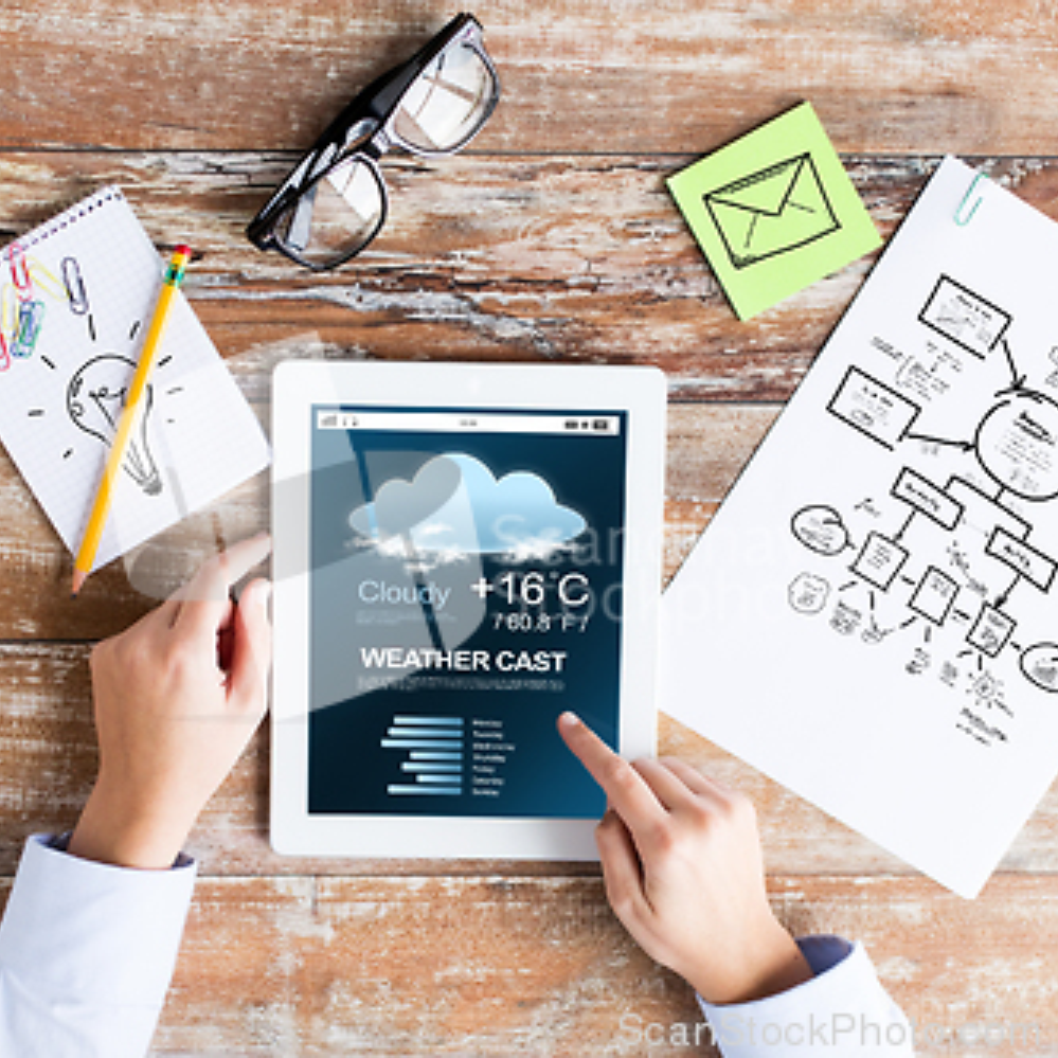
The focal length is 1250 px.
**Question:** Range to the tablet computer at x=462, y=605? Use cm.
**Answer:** The tablet computer at x=462, y=605 has a depth from the camera of 60.7 centimeters.

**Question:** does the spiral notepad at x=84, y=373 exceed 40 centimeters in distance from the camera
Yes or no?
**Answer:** yes

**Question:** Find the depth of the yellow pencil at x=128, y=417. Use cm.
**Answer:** The yellow pencil at x=128, y=417 is at a depth of 59.4 centimeters.

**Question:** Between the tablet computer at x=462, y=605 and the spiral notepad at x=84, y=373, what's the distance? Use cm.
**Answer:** In the real scene, the tablet computer at x=462, y=605 and the spiral notepad at x=84, y=373 are separated by 21.4 centimeters, point to point.

